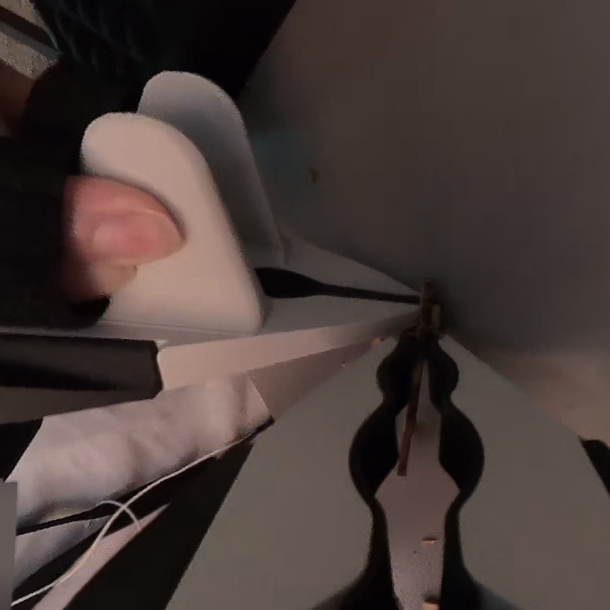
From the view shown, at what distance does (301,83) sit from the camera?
15.9 centimetres

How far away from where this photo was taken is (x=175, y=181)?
12.2cm

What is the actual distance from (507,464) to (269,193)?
136mm

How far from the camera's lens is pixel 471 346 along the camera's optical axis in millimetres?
144

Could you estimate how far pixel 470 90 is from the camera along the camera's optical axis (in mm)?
115

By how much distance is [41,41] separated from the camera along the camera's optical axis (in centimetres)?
97.5

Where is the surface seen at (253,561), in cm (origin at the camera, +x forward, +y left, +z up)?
(7.3, 0.6, -3.5)

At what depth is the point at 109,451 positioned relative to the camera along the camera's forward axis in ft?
1.104

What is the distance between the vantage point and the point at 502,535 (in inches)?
2.73

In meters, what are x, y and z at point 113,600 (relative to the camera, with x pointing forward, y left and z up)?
(0.071, 0.023, -0.038)

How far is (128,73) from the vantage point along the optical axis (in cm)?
19.9

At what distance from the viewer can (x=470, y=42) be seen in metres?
0.111

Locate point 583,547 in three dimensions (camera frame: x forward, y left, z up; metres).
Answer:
(0.065, -0.038, -0.033)
